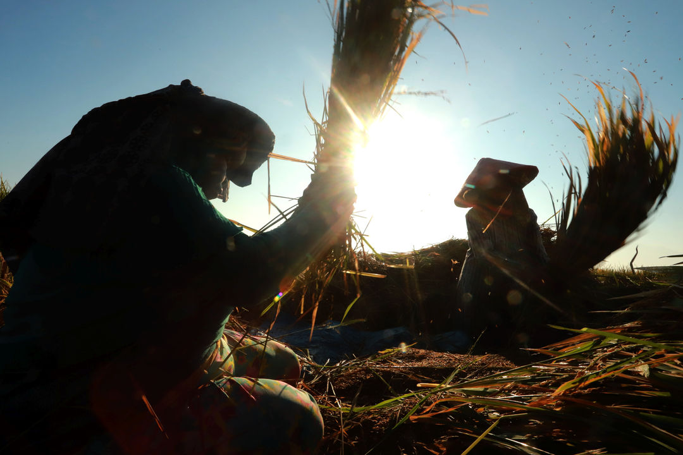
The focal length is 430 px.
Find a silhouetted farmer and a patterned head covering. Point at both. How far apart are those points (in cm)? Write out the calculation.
Silhouetted farmer: pixel (498, 249), depth: about 206.7 cm
Patterned head covering: pixel (493, 181), depth: about 206.6 cm
Difference in the image plane: about 33.1 cm
Depth difference = 206.7 - 206.6 = 0.1 cm
Total distance = sqrt(difference in the image plane^2 + depth difference^2) = sqrt(33.1^2 + 0.1^2) = 33.1 cm
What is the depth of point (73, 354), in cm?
78.7
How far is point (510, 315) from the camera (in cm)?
199.7
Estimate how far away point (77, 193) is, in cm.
78.7
